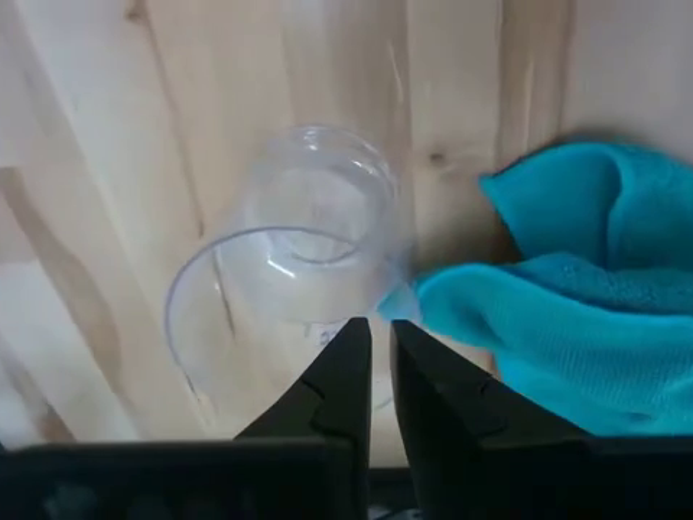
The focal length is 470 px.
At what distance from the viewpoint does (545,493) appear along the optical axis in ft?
0.151

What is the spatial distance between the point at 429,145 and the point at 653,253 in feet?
0.326

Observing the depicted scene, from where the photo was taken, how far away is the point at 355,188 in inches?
7.68

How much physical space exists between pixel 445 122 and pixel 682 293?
10.7cm

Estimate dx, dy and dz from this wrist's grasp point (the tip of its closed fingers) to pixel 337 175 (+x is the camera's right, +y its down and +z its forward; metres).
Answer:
(-0.014, -0.053, 0.083)

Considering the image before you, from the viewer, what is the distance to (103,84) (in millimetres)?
175

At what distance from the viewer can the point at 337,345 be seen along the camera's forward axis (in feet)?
0.290

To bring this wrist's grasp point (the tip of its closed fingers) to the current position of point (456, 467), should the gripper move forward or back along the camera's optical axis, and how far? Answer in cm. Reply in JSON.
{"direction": "back", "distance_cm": 4.1}

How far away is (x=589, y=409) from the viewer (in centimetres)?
21.8

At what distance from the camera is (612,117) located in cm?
17.4

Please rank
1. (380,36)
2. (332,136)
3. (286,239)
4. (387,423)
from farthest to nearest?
(387,423) > (286,239) > (332,136) > (380,36)

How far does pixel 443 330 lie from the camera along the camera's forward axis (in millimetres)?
210

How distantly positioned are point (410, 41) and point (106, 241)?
158mm

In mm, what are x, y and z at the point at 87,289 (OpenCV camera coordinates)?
(-129, 15, 232)

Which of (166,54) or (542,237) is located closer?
(166,54)

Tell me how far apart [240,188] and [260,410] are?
14.5 centimetres

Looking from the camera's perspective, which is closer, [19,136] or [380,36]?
[380,36]

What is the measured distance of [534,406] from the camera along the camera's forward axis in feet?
0.223

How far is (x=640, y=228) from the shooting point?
0.185m

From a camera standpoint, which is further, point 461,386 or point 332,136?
point 332,136

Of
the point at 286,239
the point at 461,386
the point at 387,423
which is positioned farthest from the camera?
the point at 387,423

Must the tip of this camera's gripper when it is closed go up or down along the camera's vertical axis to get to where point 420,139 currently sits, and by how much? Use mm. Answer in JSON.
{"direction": "up", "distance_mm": 65}

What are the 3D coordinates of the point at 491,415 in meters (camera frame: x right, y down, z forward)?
(0.020, 0.021, 0.065)

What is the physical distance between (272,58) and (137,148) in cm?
6.7

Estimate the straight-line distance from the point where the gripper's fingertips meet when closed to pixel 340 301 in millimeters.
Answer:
119

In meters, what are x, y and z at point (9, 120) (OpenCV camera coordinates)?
(-0.134, -0.055, 0.185)

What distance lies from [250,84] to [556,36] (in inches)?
4.29
